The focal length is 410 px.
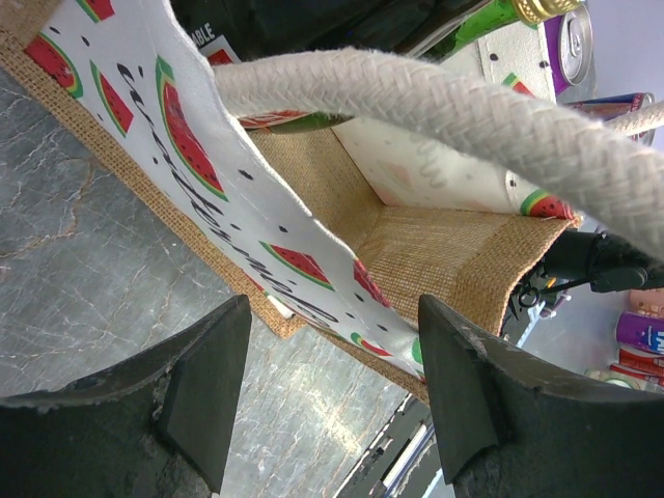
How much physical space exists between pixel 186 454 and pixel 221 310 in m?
0.05

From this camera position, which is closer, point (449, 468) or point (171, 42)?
point (171, 42)

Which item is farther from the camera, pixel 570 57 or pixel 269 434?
pixel 570 57

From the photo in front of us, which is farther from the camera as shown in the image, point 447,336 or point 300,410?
point 300,410

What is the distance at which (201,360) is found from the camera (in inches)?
3.77

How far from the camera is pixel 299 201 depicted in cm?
10.5

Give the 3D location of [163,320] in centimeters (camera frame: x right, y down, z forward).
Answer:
(-10.0, 4.1, 23.2)

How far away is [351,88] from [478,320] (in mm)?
147

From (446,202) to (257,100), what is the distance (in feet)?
0.66

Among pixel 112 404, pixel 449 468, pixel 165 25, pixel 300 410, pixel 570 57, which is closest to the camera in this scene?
pixel 112 404

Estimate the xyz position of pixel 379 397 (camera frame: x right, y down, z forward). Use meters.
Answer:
(0.037, 0.135, 0.363)

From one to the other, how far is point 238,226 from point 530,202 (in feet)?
0.51

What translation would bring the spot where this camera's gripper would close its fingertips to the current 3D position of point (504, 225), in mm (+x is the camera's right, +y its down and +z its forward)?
(95, -32, 74)

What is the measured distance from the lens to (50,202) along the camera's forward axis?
0.19 meters

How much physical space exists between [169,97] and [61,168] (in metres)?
0.12

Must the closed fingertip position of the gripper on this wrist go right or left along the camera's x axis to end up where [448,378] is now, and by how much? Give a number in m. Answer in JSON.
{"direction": "right", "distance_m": 0.032}

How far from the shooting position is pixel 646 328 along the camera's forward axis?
0.74m

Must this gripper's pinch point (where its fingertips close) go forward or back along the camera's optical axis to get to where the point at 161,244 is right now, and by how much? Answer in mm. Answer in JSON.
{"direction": "forward", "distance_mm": 77}

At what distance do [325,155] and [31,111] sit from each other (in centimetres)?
17.0

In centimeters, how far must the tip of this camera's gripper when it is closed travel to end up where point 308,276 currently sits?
1.3

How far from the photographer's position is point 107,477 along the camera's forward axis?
6.1 centimetres

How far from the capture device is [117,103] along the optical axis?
155mm

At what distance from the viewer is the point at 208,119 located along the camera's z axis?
0.313ft

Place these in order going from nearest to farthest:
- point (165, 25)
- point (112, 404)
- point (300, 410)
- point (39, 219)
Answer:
point (112, 404) → point (165, 25) → point (39, 219) → point (300, 410)

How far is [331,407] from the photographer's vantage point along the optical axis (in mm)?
326

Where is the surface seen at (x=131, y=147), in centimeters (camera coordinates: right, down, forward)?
(-9.4, -4.5, 18.2)

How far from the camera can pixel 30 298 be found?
190 mm
